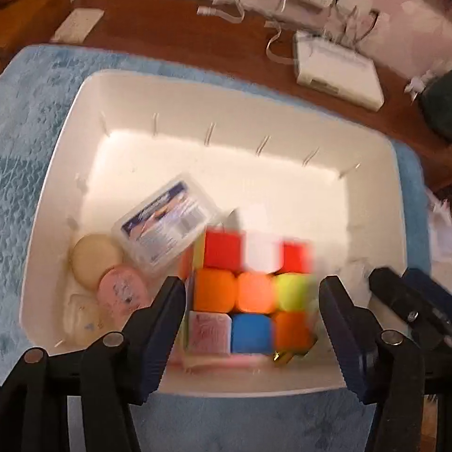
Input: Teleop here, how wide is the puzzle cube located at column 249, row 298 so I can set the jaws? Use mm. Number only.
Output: 29
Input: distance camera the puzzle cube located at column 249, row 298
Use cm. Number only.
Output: 20.3
